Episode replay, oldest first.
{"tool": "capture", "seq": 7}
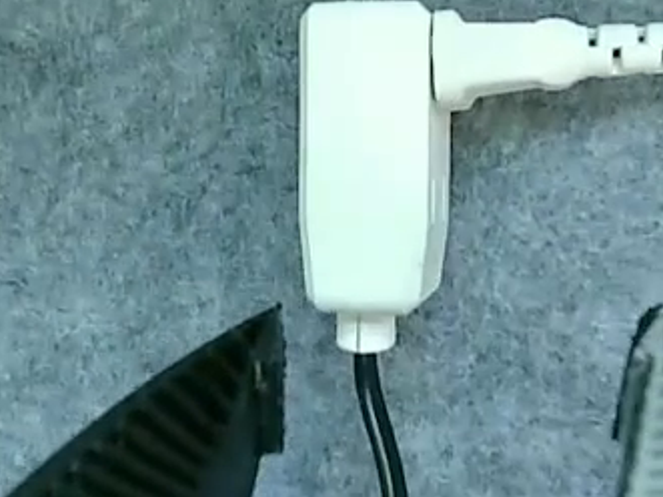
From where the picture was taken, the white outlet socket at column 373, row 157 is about 138 millimetres away.
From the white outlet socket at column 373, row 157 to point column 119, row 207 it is 67 millimetres.
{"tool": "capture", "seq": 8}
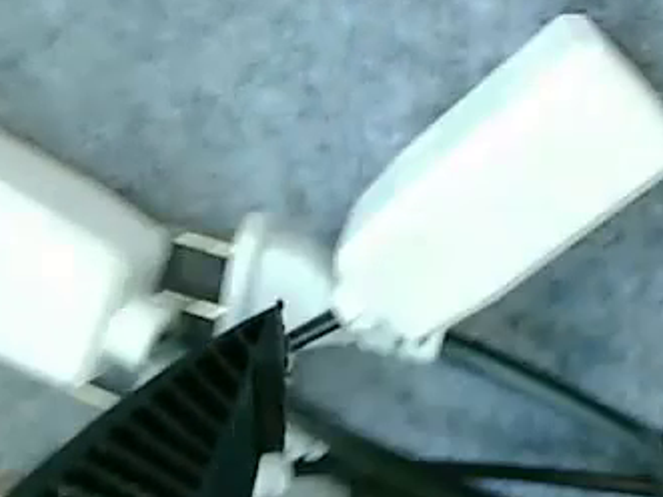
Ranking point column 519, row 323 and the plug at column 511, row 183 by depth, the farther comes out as point column 519, row 323.
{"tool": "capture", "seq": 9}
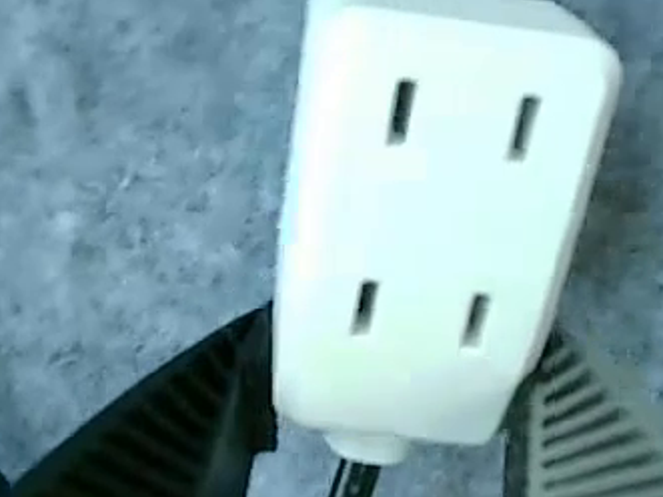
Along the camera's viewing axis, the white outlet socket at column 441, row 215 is 98 millimetres out.
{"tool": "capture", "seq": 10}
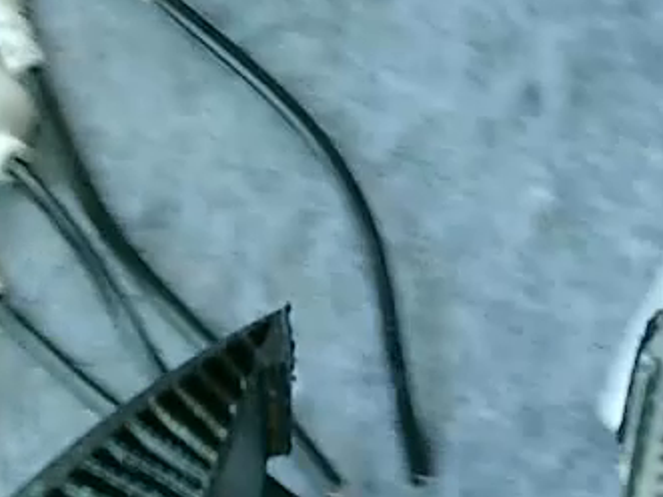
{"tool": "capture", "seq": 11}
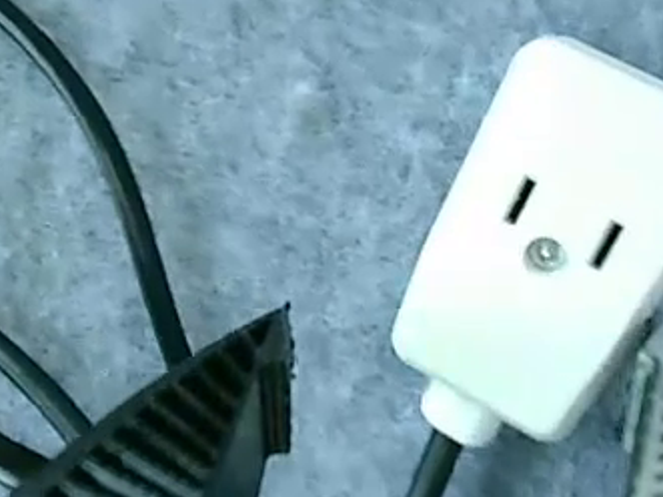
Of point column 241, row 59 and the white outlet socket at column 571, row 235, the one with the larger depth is point column 241, row 59.
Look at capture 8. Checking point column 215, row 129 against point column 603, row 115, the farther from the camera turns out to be point column 215, row 129.
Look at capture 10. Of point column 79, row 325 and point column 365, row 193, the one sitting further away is point column 79, row 325.
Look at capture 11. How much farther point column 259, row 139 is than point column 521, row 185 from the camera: 32 millimetres.
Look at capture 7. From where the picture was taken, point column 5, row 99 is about 188 millimetres away.
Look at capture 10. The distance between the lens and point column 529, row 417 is 175 millimetres.
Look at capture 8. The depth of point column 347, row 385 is 172 millimetres.
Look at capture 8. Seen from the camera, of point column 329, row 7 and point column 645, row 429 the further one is point column 645, row 429.
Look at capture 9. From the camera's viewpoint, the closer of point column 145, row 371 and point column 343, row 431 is point column 343, row 431.
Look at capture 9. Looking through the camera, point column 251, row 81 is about 115 millimetres away.
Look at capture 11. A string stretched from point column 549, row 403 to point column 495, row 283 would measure 17 millimetres.
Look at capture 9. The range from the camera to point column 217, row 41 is 112 millimetres.
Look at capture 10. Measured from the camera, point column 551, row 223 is 170 millimetres away.
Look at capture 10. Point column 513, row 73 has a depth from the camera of 171 millimetres.
